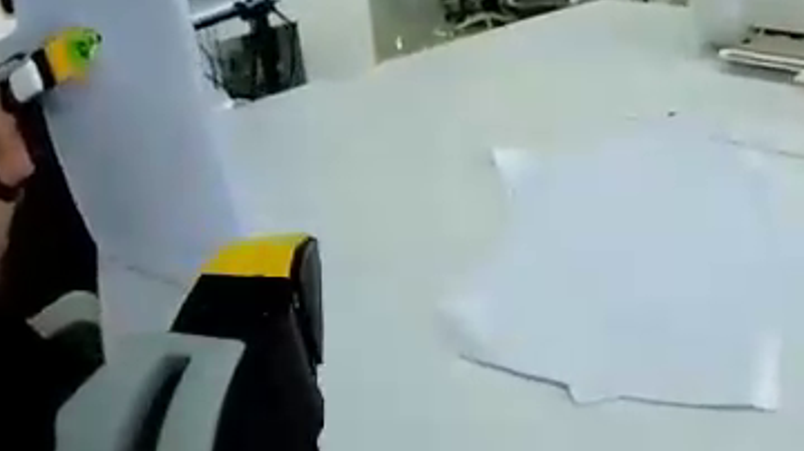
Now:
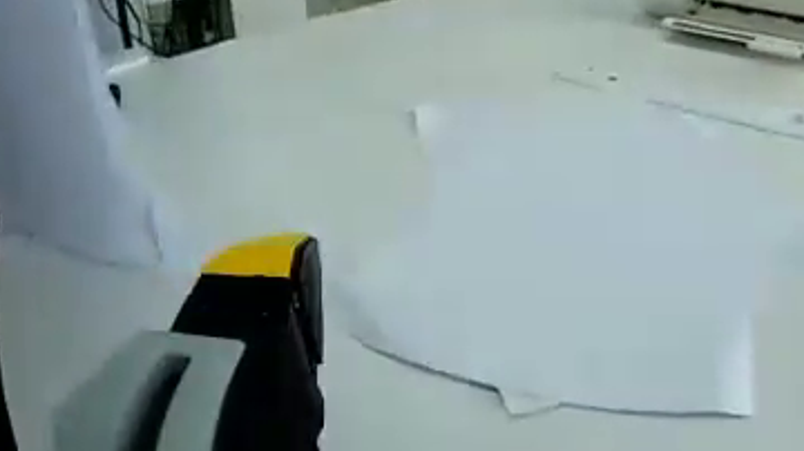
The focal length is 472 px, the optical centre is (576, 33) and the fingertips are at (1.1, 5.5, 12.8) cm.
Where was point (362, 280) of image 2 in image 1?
[456, 301]
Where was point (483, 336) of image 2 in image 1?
[557, 343]
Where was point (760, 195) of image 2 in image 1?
out of view
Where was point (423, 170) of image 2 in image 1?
[500, 206]
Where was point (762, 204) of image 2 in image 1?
out of view
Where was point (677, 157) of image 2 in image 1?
[730, 188]
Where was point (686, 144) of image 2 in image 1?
[738, 175]
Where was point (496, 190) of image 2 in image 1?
[569, 222]
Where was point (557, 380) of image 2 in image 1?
[617, 378]
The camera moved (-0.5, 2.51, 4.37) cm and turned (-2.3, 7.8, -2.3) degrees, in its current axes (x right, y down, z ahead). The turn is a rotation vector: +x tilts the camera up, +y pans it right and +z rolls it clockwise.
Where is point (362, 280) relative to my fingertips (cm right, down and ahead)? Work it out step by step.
Match in image 1: (456, 301)
Lens distortion: too large to triangulate
Depth ~ 20.8 cm
Right of the camera ~ -11.4 cm
Down from the camera ~ 13.2 cm
From the fingertips = (right, down, depth) - fingertips = (-11.4, 13.2, 20.8) - (1.1, 5.5, 12.8) = (-12.5, 7.7, 8.0) cm
Is that point where the fingertips would close? no
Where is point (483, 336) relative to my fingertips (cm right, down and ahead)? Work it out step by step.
Match in image 1: (557, 343)
Lens distortion: too large to triangulate
Depth ~ 18.5 cm
Right of the camera ~ -4.4 cm
Down from the camera ~ 14.2 cm
From the fingertips = (right, down, depth) - fingertips = (-4.4, 14.2, 18.5) - (1.1, 5.5, 12.8) = (-5.5, 8.7, 5.7) cm
Is that point where the fingertips would close? no
